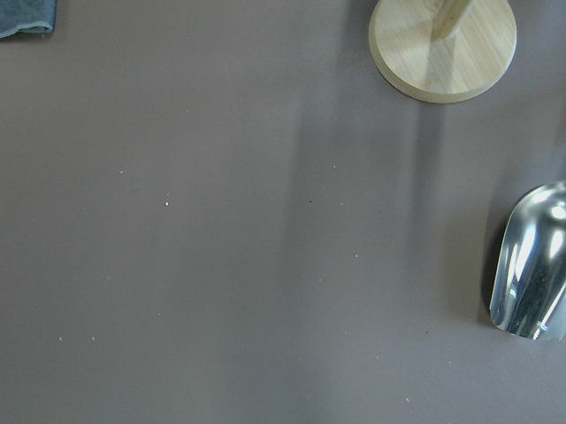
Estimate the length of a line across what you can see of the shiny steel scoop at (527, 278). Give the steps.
Real size ≈ 12.8 cm
Endpoints: (527, 194), (527, 336)
Size in pixels = 336 - 194 = 142 px
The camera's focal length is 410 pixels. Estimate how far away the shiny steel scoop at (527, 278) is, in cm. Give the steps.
Distance from the camera = focal length × real size / size in pixels = 410 × 12.8 / 142 = 37.0 cm
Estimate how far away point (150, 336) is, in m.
0.41
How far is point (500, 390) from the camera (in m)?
0.37
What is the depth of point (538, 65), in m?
0.42
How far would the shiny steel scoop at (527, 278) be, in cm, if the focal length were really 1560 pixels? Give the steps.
Distance from the camera = focal length × real size / size in pixels = 1560 × 12.8 / 142 = 140.6 cm
